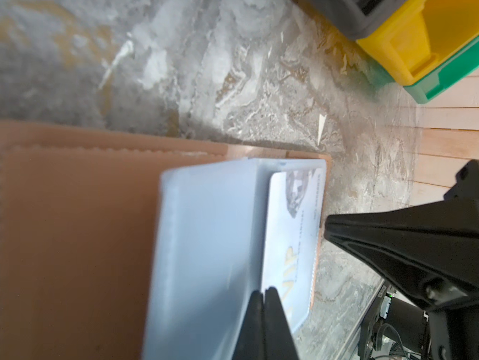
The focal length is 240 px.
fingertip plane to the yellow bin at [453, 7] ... 14.1 cm
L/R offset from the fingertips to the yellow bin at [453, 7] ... 13.9 cm right
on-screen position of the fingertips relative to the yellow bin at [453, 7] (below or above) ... below
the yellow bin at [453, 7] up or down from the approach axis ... up
